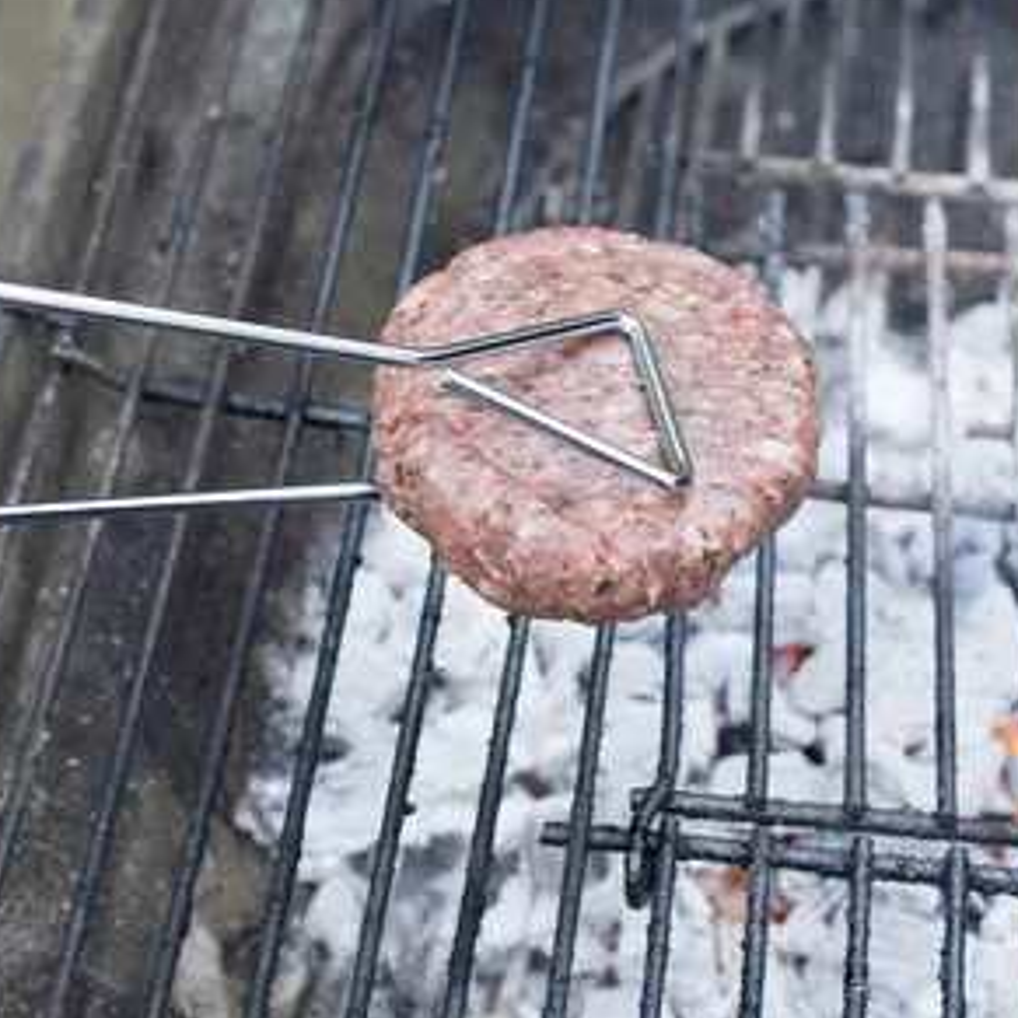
[INFO] the raw beef patty located at x=592, y=386 width estimate: 105 mm
[INFO] the metal tongs located at x=57, y=306 depth: 673 mm
[INFO] Distance (the metal tongs located at x=57, y=306, the raw beef patty located at x=592, y=386): 133 mm
